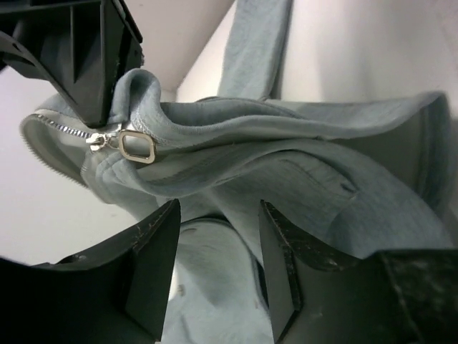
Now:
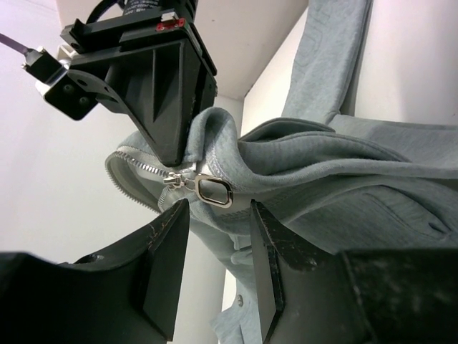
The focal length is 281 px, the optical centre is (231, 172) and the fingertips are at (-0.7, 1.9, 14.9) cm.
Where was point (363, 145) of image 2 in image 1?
[280, 111]
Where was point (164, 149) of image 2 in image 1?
[88, 110]
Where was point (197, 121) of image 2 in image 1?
[122, 82]
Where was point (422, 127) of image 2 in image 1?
[337, 105]
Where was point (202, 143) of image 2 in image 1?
[127, 104]
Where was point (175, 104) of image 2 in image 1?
[98, 65]
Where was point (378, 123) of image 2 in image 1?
[302, 104]
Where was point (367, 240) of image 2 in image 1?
[292, 206]
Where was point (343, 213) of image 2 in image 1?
[269, 183]
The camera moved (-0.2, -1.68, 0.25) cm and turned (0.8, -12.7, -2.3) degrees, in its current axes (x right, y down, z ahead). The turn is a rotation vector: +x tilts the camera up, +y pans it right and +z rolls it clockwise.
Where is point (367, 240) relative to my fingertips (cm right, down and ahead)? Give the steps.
Match in image 1: (292, 206)
Lens distortion: small
Without the rotation = (292, 206) rotated by (-0.8, 12.7, 2.3) degrees = (360, 217)
Shift in y = 217 - 240 = -23 px
Pixels from centre = 217 - 172 = 45 px
Depth = (focal length · move down - pixels from centre · move ahead) / shift = (281 · (-1.68) - 45 · 0.25) / (-23) = (-472.08 - 11.25) / (-23) = -483.33 / (-23) = 21.0 cm
Right of the camera = (x - centre x) · depth / focal length = (367 - 231) · 21.0 / 281 = 10.2 cm
Down from the camera = (y - centre y) · depth / focal length = (240 - 172) · 21.0 / 281 = 5.1 cm
Offset = (right, down, depth) - fingertips = (10.2, 5.1, 21.0) - (-0.7, 1.9, 14.9) = (10.9, 3.2, 6.1) cm
If I closed now, would that point be between the fingertips? no
